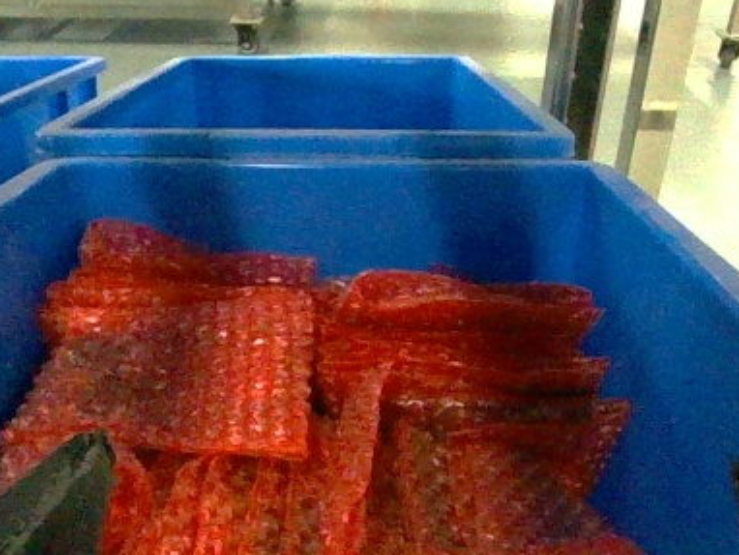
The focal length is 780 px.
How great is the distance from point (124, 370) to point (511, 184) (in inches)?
9.99

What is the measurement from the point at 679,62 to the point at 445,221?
1.218 feet

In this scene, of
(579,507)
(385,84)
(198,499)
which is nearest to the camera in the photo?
(198,499)

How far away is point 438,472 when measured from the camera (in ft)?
1.157

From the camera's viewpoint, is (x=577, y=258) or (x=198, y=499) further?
(x=577, y=258)

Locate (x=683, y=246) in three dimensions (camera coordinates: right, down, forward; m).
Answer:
(0.140, -0.014, 0.350)

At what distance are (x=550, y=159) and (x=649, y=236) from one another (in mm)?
141

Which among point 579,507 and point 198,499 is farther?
point 579,507

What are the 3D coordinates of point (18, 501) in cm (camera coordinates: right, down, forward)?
(-3.7, 2.4, 8.1)

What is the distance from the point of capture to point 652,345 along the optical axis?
1.158 feet

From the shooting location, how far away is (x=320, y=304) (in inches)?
16.83

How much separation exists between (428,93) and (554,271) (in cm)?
48.8

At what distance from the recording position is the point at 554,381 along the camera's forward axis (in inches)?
15.65

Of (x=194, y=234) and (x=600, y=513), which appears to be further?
(x=194, y=234)

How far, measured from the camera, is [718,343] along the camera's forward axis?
11.65 inches

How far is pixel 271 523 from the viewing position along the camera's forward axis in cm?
29.4

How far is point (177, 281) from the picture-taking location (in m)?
0.436

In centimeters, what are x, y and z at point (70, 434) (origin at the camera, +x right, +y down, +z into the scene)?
(-13.0, 6.8, 33.4)

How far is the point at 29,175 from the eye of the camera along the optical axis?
43.8 cm

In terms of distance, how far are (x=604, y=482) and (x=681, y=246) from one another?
123mm

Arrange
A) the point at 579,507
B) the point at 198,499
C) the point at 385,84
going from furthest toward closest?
the point at 385,84
the point at 579,507
the point at 198,499

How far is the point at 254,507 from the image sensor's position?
0.300 meters

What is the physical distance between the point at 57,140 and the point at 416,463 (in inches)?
12.25
